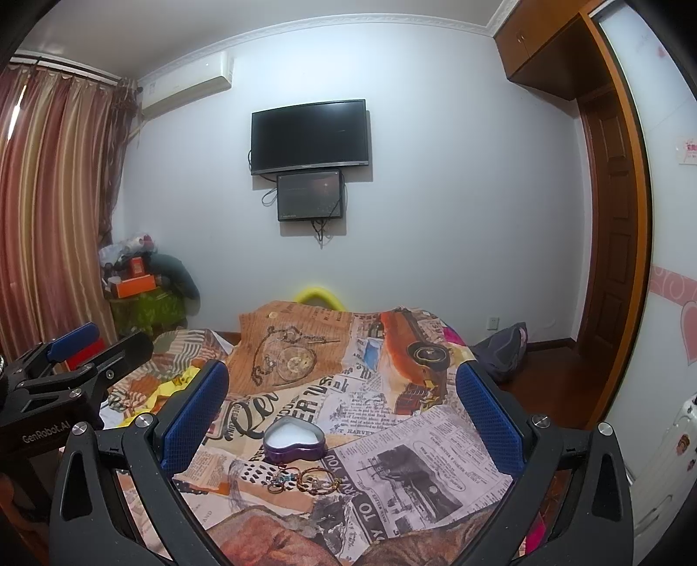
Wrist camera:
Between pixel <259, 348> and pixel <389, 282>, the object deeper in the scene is pixel <389, 282>.
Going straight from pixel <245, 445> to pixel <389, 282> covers 1.38 meters.
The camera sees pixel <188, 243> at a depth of 1.71 meters.
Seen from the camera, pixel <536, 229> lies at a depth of 1.46 meters.
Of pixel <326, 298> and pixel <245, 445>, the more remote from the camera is pixel <326, 298>.
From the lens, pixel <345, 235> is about 1.61 meters away.
